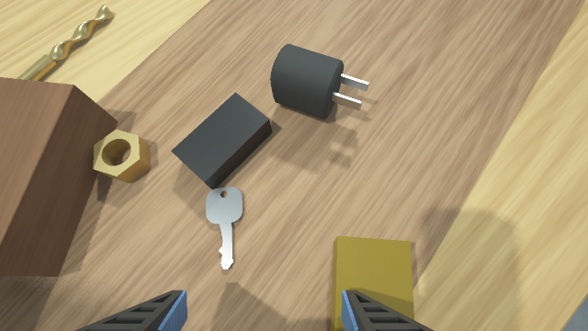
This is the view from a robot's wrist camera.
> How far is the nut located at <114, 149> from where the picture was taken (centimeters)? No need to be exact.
18
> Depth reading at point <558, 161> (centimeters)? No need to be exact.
18
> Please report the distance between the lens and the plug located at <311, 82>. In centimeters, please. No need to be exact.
16
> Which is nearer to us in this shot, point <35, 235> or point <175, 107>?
point <35, 235>
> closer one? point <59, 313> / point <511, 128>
point <59, 313>
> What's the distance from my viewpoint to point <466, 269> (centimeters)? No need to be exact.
16
